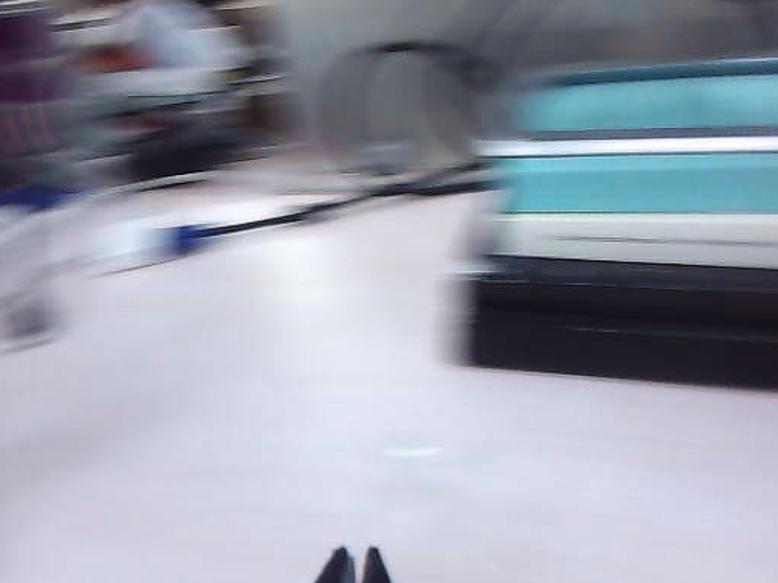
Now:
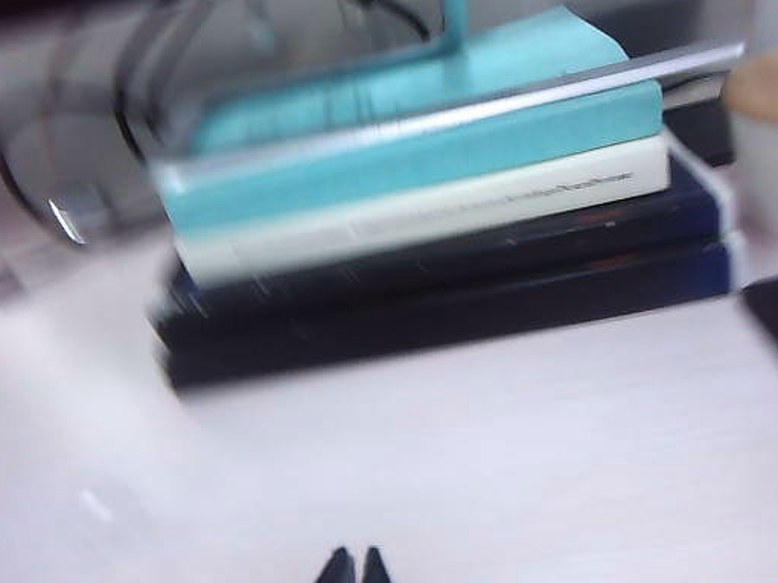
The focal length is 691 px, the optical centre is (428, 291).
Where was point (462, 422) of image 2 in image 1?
[770, 472]
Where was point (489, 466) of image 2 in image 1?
out of view
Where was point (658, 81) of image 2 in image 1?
out of view
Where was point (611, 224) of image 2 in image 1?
out of view
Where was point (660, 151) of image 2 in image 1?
out of view
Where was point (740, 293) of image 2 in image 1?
out of view
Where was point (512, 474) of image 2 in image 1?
out of view
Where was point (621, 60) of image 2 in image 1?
out of view
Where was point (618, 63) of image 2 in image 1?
out of view
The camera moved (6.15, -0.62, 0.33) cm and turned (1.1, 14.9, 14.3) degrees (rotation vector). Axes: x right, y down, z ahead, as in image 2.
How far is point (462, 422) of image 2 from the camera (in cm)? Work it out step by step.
In image 1: (770, 472)
Lens distortion: small
Corrected for the turn = (770, 472) rotated by (-1.1, -14.9, -14.3) degrees = (602, 408)
Shift in x = 602 − 462 = 140 px
Pixels from centre = 602 − 428 = 174 px
Depth = (focal length × move right − pixels from centre × move ahead) ÷ shift = (691 × 6.15 − 174 × 0.33) ÷ 140 = (4249.65 − 57.42) ÷ 140 = 4192.23 ÷ 140 = 29.9 cm
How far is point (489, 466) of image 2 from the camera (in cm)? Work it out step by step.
In image 1: out of view, so can't triangulate
Depth by eye ≈ 28.1 cm
